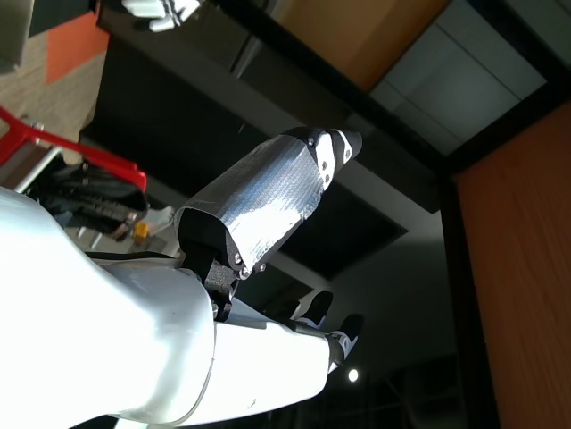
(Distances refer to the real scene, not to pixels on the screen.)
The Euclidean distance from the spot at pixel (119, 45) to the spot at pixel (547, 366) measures 2.80 m.
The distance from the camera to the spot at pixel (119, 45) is 2.38 m.
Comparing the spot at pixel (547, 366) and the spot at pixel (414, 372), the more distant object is the spot at pixel (414, 372).
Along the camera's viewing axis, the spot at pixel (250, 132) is 2.51 m out.
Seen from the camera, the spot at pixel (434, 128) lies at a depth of 2.16 m.
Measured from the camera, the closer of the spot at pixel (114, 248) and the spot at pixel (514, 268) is the spot at pixel (514, 268).
